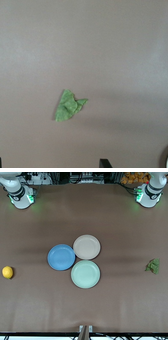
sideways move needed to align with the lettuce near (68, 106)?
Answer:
right: 3.5 centimetres
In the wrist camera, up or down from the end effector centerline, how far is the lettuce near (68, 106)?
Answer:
up: 2.1 centimetres
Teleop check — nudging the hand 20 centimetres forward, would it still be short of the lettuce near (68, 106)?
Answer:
yes
